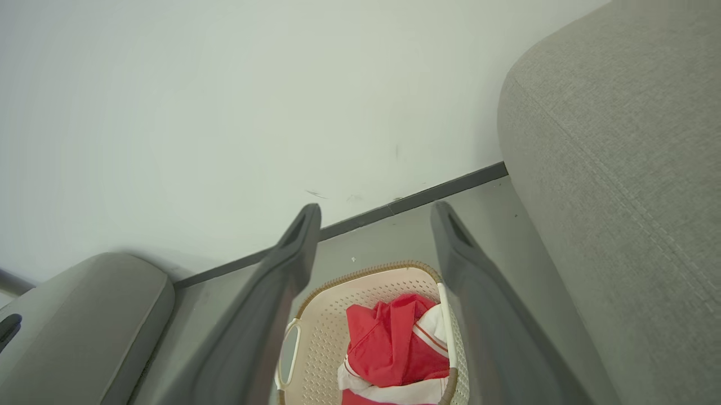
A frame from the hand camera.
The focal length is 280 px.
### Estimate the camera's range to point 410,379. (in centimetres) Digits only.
41.7

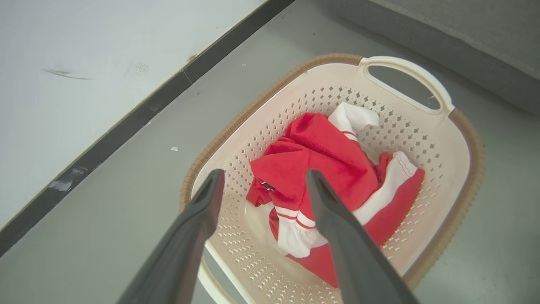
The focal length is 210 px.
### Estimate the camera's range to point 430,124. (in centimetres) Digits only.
23.3

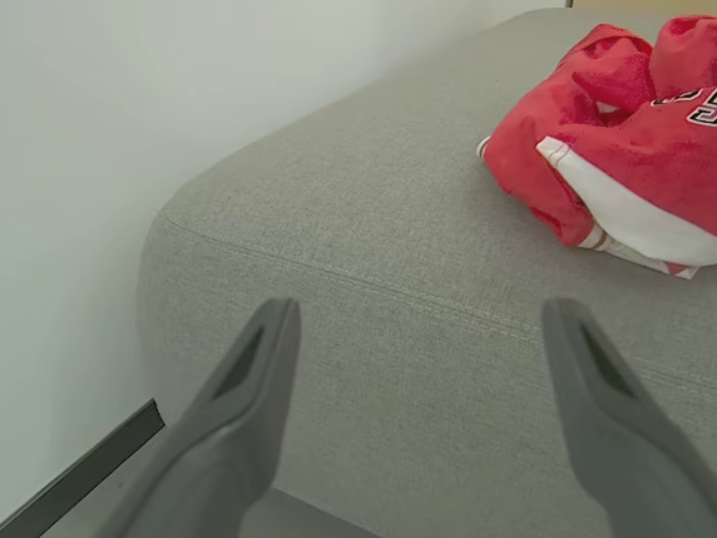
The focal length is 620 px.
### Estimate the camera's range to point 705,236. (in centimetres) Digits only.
30.8

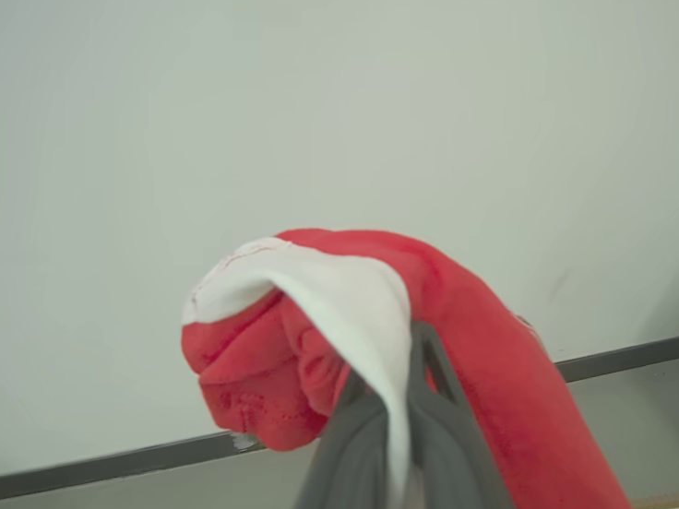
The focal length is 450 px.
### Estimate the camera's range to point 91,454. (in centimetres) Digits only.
67.0

